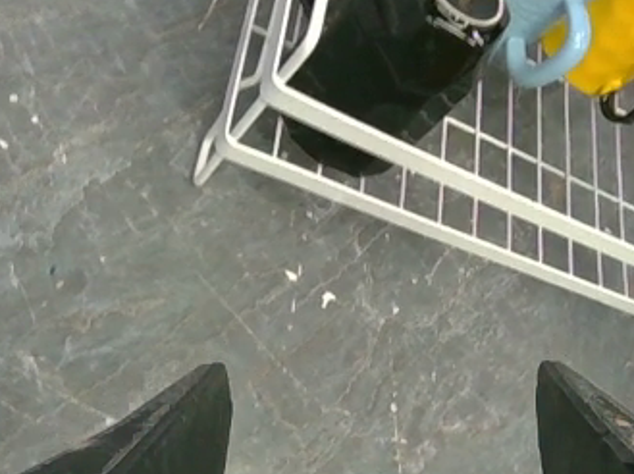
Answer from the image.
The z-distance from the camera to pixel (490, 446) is forty-five centimetres.
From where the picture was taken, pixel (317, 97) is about thirty-eight centimetres away.
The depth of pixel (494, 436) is forty-five centimetres.
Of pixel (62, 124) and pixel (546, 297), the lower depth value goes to pixel (62, 124).
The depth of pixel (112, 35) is forty-three centimetres.
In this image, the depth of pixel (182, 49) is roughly forty-five centimetres.
